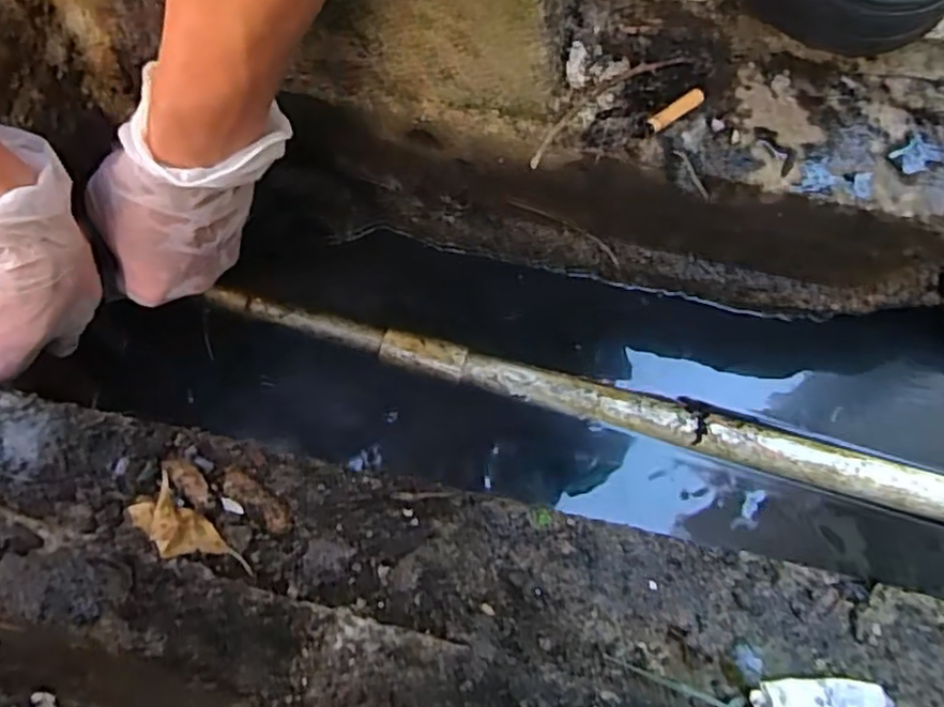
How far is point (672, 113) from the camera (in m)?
0.350
